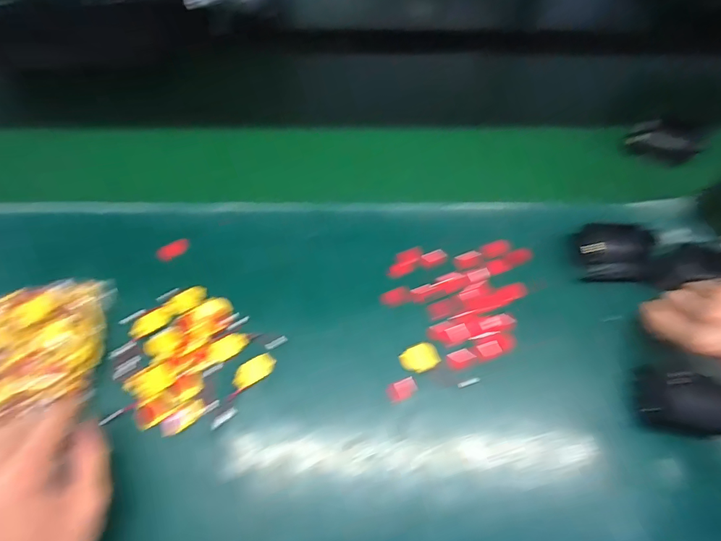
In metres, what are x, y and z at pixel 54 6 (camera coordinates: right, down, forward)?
(-0.449, -0.388, 0.628)

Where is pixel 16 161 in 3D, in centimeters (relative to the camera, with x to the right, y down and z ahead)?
(-46.0, -14.6, 57.2)

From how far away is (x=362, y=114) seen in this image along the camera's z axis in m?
0.85

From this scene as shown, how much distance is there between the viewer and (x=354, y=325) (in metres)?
0.39

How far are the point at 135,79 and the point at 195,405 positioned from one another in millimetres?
618

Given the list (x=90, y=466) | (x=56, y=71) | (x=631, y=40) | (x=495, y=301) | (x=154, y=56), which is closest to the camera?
(x=90, y=466)

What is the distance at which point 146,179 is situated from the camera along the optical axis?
713 mm

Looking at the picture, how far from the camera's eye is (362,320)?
1.293 ft

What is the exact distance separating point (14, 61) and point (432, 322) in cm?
70.3

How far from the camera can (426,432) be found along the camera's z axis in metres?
0.35

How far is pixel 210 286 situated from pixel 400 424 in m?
0.21

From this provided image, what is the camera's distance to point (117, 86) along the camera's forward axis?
710 millimetres

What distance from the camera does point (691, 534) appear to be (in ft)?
1.11

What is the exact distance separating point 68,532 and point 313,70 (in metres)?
0.77

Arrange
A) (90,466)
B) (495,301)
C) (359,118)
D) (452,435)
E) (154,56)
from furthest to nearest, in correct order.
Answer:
(359,118) > (154,56) > (495,301) > (452,435) > (90,466)

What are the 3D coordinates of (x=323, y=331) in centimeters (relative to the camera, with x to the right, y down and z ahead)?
(-3.3, 5.5, 38.6)

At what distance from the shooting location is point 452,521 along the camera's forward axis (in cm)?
32.4

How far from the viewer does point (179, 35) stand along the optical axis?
28.35 inches

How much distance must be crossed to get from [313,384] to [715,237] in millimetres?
432

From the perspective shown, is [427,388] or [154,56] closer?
[427,388]

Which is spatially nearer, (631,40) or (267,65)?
(631,40)

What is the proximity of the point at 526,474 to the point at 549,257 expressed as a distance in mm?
206

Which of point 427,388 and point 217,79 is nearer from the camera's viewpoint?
point 427,388
